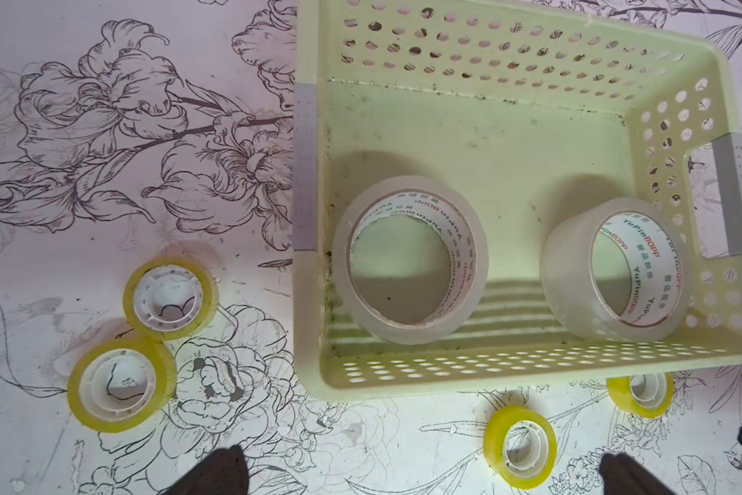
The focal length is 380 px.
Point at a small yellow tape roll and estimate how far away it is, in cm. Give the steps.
Position in the image: (524, 471)
Edge pixels: (491, 416), (549, 474)
Size in the image = √((549 - 491)² + (474 - 416)²) = 82 px
Physical size ≈ 5.5 cm
Depth = focal length × physical size / size in the image = 380 × 5.5 / 82 = 25.5 cm
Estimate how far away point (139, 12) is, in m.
0.253
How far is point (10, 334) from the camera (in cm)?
21.1
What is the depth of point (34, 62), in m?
0.233
